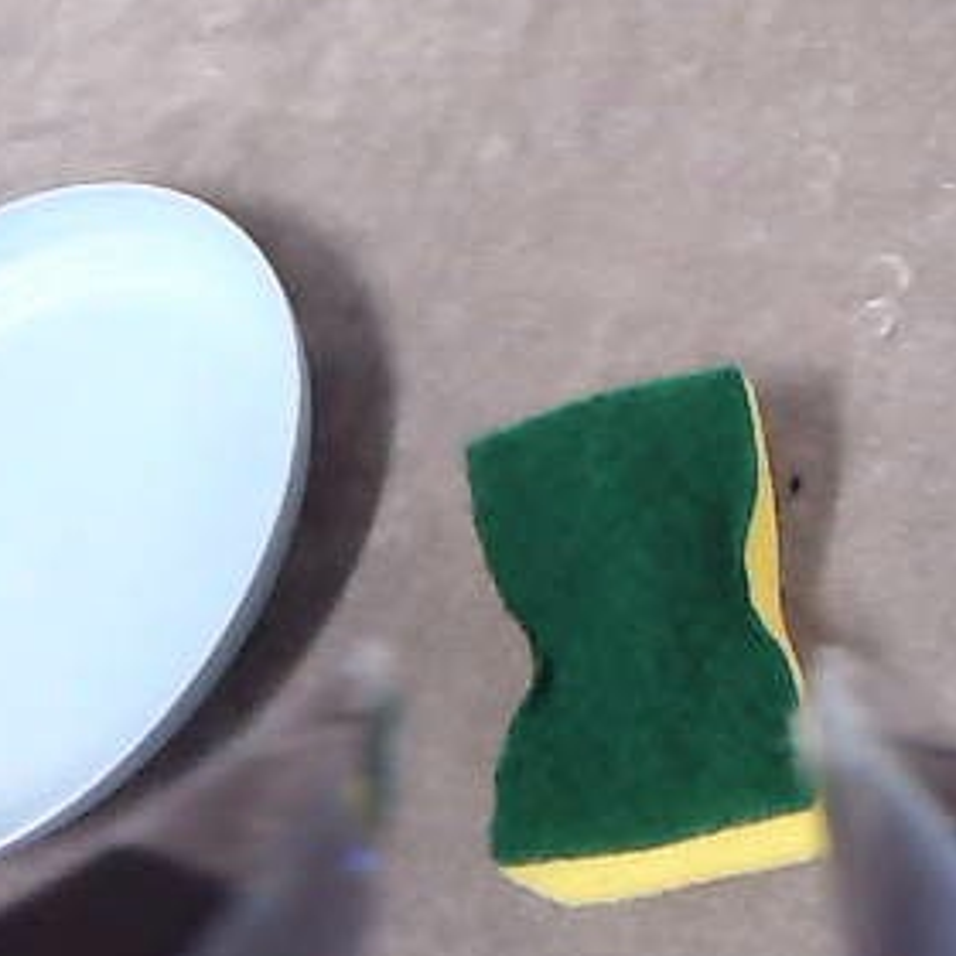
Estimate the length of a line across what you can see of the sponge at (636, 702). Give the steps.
Physical span ≈ 10.2 cm
Edges: (590, 399), (665, 888)
Span in pixels = √((665 - 590)² + (888 - 399)²) = 495 px
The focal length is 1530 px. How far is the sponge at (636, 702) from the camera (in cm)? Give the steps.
Distance = focal length · physical span / span in pixels = 1530 · 10.2 / 495 = 31.5 cm
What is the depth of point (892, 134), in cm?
38.3
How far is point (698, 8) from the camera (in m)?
0.429
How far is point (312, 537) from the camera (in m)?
0.396
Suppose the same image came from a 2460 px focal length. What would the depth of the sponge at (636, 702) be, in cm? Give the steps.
Distance = focal length · physical span / span in pixels = 2460 · 10.2 / 495 = 50.7 cm
